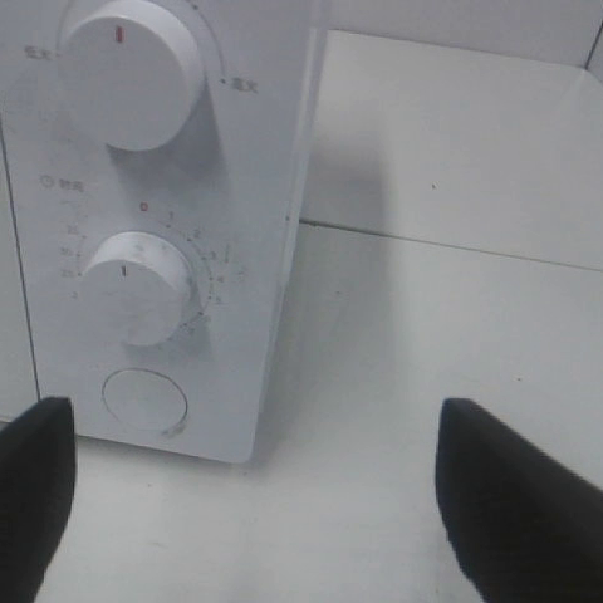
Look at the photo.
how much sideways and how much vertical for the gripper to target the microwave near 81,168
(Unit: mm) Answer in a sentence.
Lining up the fingers on the microwave near 81,168 means moving them 56 mm left and 31 mm up.

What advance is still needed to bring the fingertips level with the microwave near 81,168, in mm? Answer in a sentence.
The forward distance from the fingertips along the approach axis to the microwave near 81,168 is 106 mm.

